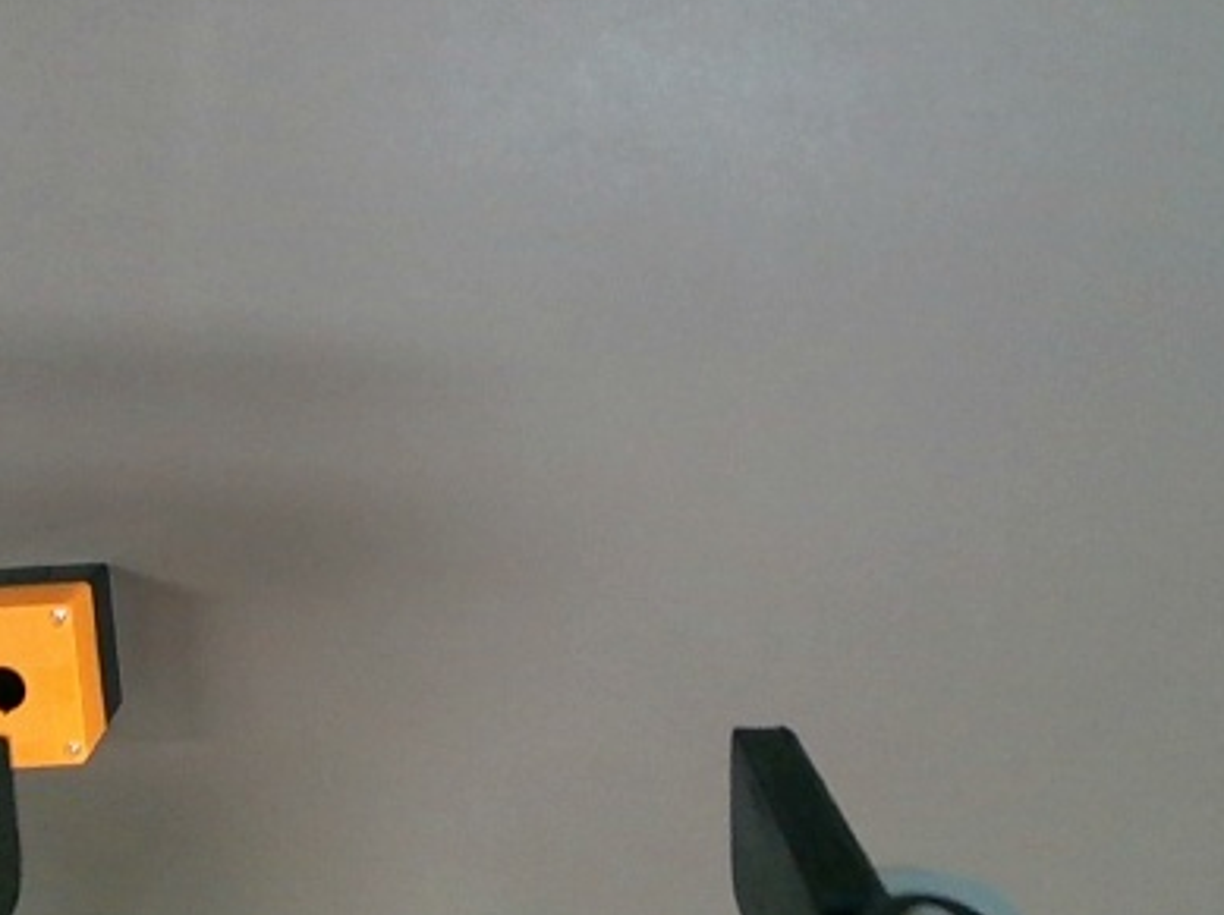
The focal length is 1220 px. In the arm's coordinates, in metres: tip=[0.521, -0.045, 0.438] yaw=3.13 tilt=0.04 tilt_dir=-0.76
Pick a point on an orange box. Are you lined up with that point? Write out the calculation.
Orange box: at (23, 639)
Going straight down, the gripper lands at: (448, 346)
Offset right in the image ≈ -0.197 m
Offset up in the image ≈ -0.128 m
Image right, in the arm's axes = (cos(yaw), sin(yaw)) = (cos(3.13), sin(3.13)) = (-1.000, 0.012)
Image up, in the arm's axes = (-sin(yaw), cos(yaw)) = (-0.012, -1.000)
Move = offset right × image right + offset up × image up = -0.197 × (-1.000, 0.012) + (-0.128) × (-0.012, -1.000) = (0.199, 0.126) m
Goal = tip + move = (0.521, -0.045) + (0.199, 0.126) = (0.720, 0.081) m
Length of the move = √(0.199² + 0.126²) = 0.236 m
Lined up (within 0.02 m)? 0.236 ≥ 0.02, so no
